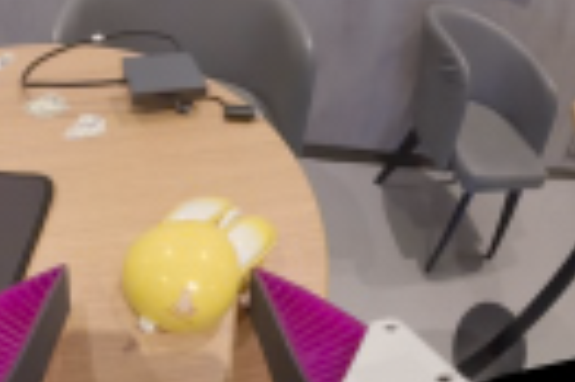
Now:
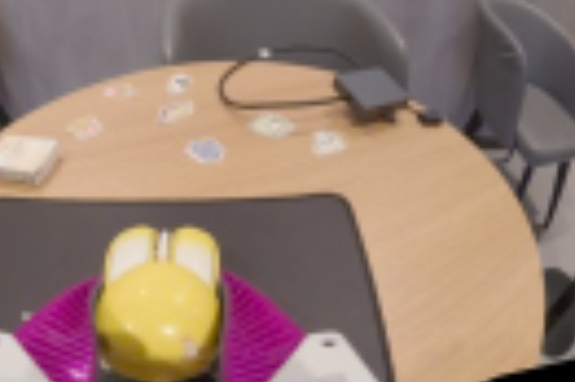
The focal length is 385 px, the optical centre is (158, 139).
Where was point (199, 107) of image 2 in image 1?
out of view
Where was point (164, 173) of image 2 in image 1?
out of view
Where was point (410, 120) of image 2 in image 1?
[212, 113]
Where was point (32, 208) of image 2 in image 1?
out of view
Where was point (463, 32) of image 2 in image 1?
[408, 45]
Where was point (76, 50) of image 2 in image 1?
[7, 32]
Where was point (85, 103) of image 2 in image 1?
out of view
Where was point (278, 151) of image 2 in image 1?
[33, 130]
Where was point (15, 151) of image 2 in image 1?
out of view
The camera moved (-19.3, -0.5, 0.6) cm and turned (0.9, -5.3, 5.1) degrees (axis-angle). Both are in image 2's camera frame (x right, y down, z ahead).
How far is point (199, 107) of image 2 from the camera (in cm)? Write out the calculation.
In image 1: out of view, so can't triangulate
Depth by eye ≈ 42.0 cm
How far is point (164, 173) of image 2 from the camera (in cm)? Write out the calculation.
In image 1: out of view, so can't triangulate
Depth by eye ≈ 33.5 cm
